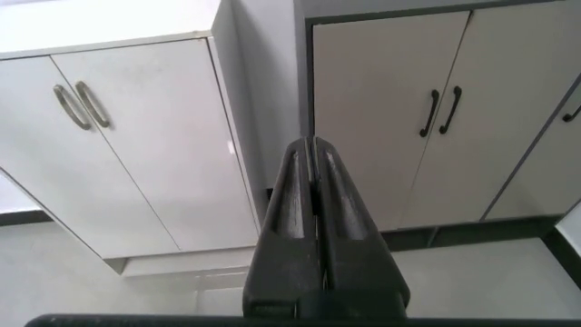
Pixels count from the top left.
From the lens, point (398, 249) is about 1.152m away.
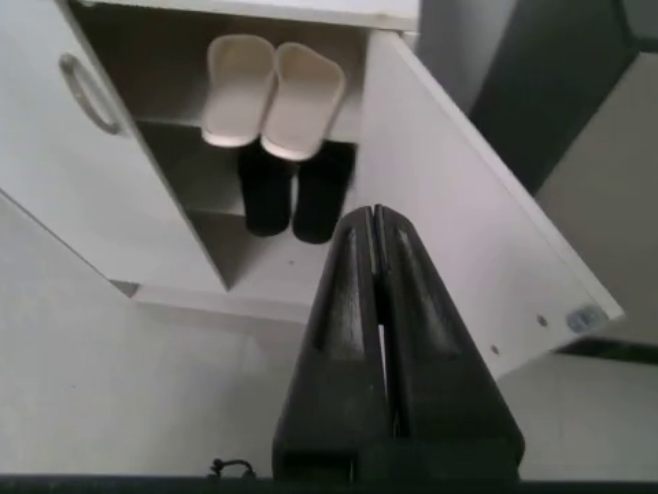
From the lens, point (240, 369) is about 1.116m away.
